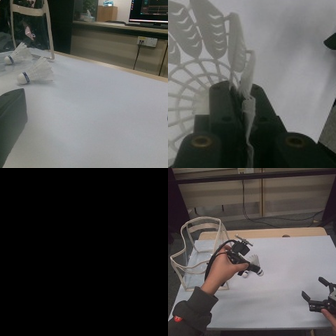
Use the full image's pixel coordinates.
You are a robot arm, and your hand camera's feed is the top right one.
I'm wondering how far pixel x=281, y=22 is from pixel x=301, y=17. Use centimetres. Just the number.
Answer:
4.1
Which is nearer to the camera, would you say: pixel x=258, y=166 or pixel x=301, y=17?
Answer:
pixel x=258, y=166
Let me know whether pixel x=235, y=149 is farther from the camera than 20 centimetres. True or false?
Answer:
False.
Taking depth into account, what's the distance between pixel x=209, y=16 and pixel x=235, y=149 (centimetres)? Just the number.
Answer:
7.9
